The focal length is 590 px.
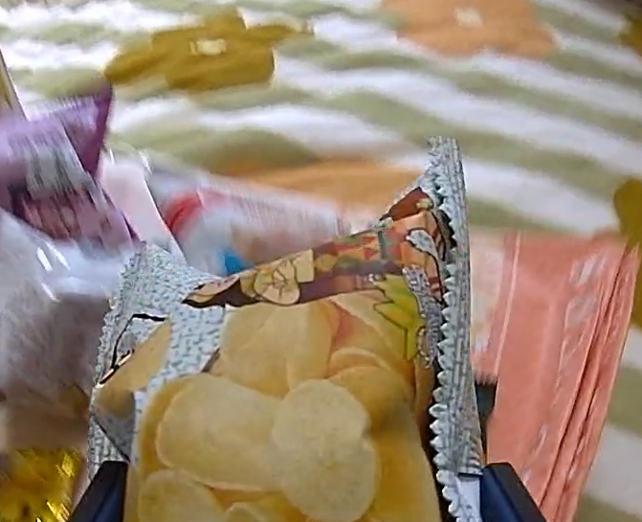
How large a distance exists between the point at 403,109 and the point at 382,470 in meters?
0.665

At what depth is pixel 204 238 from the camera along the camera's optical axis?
24.4cm

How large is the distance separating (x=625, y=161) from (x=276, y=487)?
708mm

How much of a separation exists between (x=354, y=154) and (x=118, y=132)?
28.9cm

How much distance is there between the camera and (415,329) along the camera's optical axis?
10.6 centimetres

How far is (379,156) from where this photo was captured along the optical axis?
0.653 m

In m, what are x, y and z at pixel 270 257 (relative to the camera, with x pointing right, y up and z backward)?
(-0.020, 0.002, -0.235)

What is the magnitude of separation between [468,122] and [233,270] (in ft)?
1.799

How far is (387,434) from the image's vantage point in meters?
0.092

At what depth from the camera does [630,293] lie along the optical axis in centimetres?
27.3

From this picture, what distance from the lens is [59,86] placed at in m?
0.769

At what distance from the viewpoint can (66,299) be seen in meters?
0.228

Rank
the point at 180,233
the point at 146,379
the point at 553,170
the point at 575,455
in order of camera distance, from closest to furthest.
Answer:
the point at 146,379, the point at 575,455, the point at 180,233, the point at 553,170

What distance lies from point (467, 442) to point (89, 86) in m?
0.799

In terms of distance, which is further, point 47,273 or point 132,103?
point 132,103

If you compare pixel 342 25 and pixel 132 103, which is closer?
pixel 132 103

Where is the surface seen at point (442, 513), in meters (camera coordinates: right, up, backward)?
(0.021, -0.042, -0.091)

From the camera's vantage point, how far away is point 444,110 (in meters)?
0.712

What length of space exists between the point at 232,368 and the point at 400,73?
728 mm

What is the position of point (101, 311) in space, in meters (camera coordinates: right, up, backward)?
(-0.093, -0.020, -0.237)

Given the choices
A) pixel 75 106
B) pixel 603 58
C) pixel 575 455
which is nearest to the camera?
pixel 575 455

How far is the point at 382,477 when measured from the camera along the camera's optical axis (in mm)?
89

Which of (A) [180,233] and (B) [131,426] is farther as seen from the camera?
(A) [180,233]
